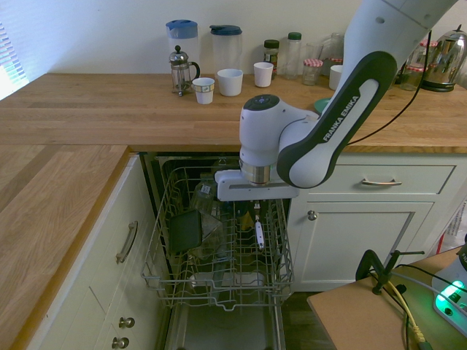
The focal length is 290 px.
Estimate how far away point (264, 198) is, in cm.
70.7
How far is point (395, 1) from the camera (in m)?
0.40
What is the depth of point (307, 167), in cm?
49.4
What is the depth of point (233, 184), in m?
0.68
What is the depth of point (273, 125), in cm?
55.6
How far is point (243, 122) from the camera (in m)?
0.57
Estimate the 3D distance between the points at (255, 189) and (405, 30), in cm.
41.3
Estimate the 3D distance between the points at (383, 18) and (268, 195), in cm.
41.5
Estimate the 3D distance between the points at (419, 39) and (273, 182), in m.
0.38
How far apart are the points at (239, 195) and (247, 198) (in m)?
0.02
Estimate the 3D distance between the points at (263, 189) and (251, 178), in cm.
6.6
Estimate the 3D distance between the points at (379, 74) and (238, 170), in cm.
34.6
